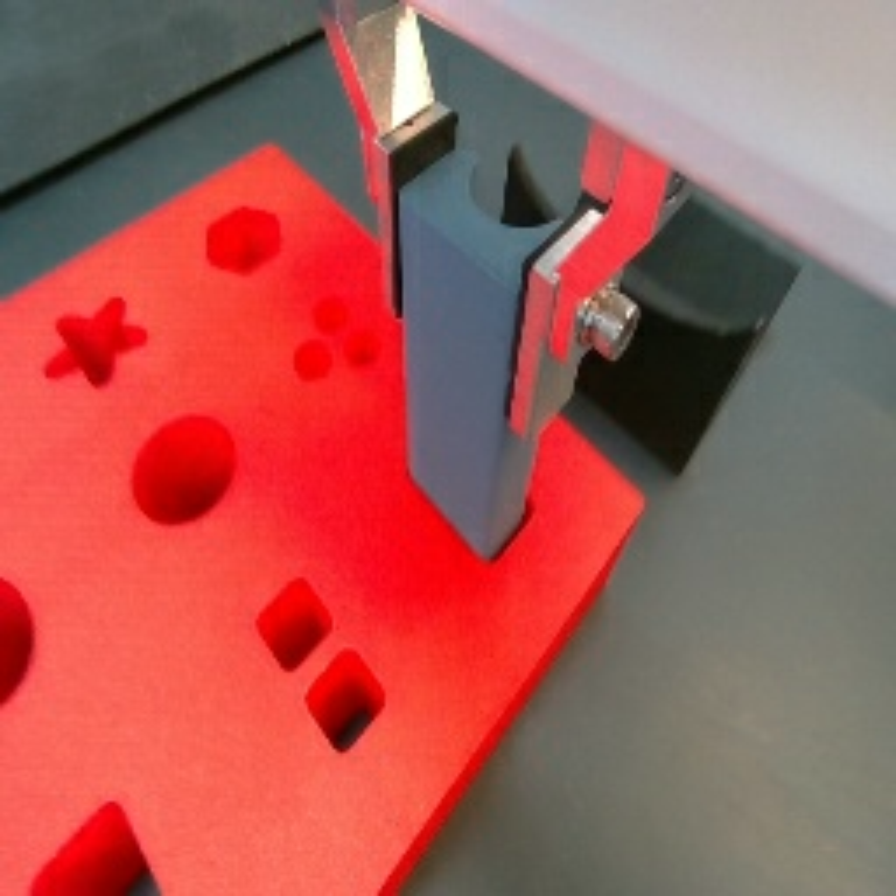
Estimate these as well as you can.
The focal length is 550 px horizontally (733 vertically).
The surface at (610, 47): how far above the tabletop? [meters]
0.176
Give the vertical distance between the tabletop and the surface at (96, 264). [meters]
0.048
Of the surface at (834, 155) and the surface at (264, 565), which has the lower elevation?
surface at (264, 565)
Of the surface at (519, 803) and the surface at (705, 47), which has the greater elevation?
surface at (705, 47)
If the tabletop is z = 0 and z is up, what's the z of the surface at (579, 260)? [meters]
0.144
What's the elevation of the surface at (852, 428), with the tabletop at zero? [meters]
0.000
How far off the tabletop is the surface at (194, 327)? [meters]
0.048
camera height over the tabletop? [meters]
0.208
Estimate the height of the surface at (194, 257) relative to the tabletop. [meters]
0.048
